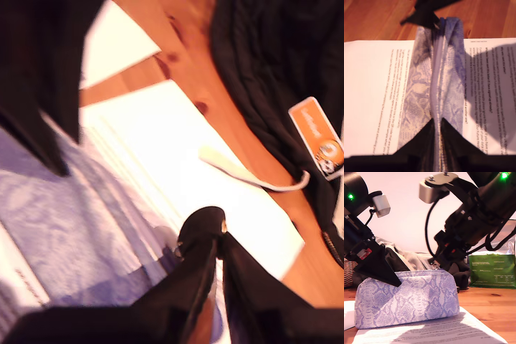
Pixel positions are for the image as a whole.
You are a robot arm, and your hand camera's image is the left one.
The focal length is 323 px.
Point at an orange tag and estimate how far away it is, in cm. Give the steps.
Location: (320, 140)
Edge pixels: (299, 102), (341, 175)
Apparent size = √((341 - 299)² + (175 - 102)²) = 84 px
True size ≈ 10.4 cm
Depth = focal length · true size / apparent size = 323 · 10.4 / 84 = 40.0 cm
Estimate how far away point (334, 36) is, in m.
0.387
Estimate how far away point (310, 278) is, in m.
0.301
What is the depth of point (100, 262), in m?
0.213
